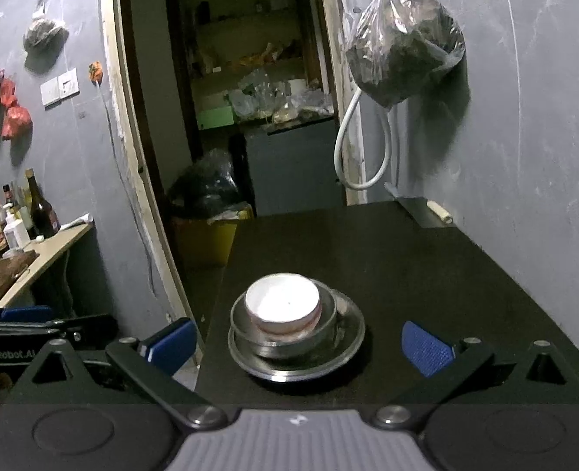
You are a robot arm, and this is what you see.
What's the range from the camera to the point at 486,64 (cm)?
The point at 486,64 sits about 40.0 centimeters away.
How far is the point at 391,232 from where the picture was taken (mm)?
Approximately 650 millimeters.
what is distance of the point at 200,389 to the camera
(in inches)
Roughly 13.6 inches.
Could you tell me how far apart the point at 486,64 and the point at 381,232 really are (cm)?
My estimate is 39.7 centimeters.
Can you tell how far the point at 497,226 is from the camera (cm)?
47.5 centimeters from the camera.
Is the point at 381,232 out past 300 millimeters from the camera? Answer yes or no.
Yes.
